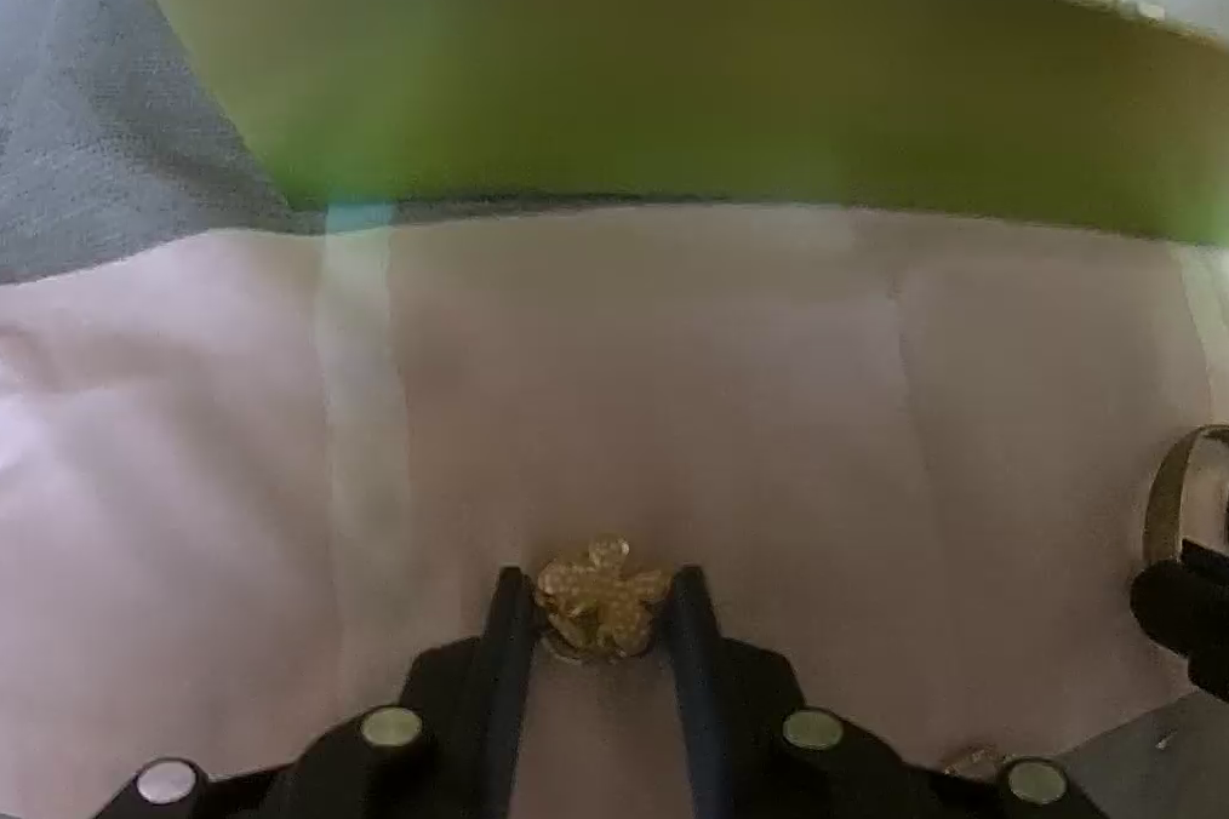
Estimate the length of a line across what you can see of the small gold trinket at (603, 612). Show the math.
Physical span ~ 2.1 cm
Edges: (603, 537), (603, 660)
Span in pixels = 660 - 537 = 123 px
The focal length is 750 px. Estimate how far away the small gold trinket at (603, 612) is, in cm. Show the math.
Distance from the camera = focal length * physical span / span in pixels = 750 * 2.1 / 123 = 12.8 cm
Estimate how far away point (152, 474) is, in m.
0.131
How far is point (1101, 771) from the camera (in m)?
0.117
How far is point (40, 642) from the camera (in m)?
0.120
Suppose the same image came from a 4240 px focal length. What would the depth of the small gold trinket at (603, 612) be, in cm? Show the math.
Distance from the camera = focal length * physical span / span in pixels = 4240 * 2.1 / 123 = 72.4 cm
